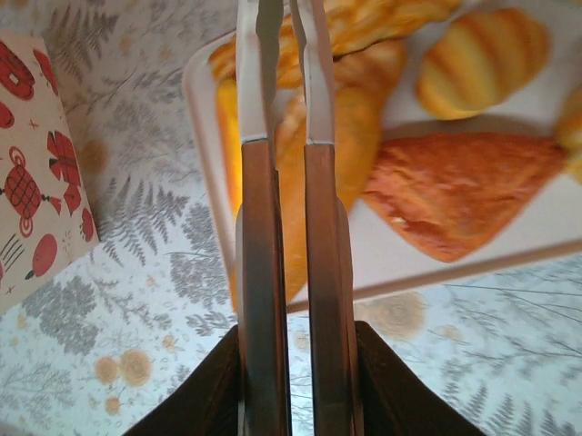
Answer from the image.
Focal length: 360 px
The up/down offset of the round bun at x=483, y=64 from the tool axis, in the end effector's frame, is 2.4 in up.
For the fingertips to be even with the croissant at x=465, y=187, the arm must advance 5.9 in.
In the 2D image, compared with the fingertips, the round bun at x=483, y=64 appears higher.
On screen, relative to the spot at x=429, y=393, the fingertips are higher.
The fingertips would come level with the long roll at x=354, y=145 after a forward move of 6.3 in.
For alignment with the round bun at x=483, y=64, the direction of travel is right.
